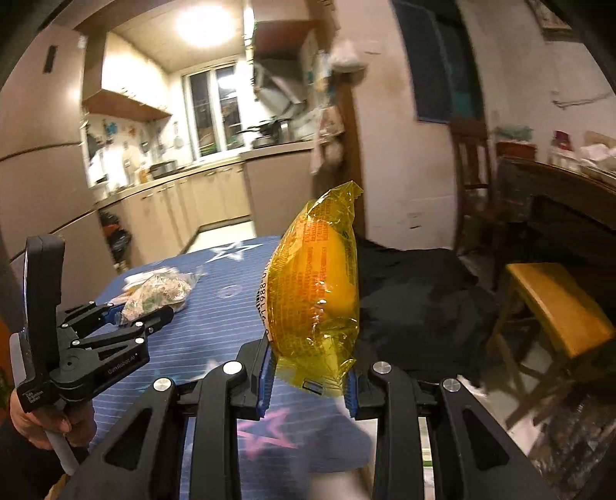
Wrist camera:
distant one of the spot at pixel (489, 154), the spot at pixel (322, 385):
the spot at pixel (489, 154)
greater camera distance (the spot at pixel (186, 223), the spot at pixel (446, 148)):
the spot at pixel (186, 223)
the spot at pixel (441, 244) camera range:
54.0 inches
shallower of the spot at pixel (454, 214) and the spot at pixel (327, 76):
the spot at pixel (327, 76)
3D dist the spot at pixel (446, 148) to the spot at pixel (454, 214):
16.9 inches
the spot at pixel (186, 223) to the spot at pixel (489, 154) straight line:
108.4 inches
